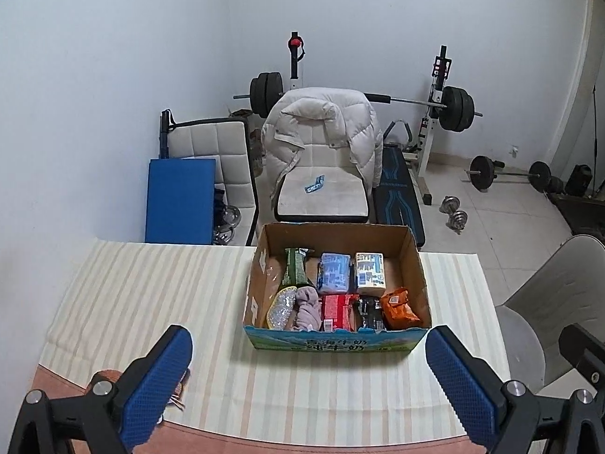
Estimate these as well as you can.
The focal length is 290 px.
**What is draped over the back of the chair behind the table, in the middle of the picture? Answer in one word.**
Jacket

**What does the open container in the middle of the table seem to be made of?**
It seems to be made of cardboard.

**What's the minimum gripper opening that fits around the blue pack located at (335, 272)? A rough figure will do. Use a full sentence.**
Side to side, the width of the blue pack located at (335, 272) is about 6 cm.

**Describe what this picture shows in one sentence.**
Two black grippers with blue pads reach over a table with a striped cloth and an open box of packaged items, with chairs and weightlifting equipment behind it.

